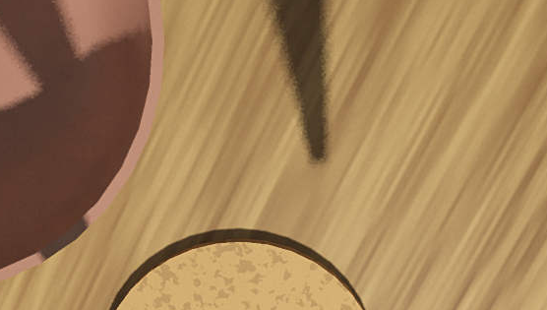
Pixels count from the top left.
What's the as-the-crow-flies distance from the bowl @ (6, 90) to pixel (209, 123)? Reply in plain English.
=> The segment joining the bowl @ (6, 90) and pixel (209, 123) has a length of 6.6 cm.
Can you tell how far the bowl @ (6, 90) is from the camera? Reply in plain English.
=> The depth of the bowl @ (6, 90) is 18.9 cm.
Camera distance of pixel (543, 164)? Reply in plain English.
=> The range from the camera to pixel (543, 164) is 19.3 cm.
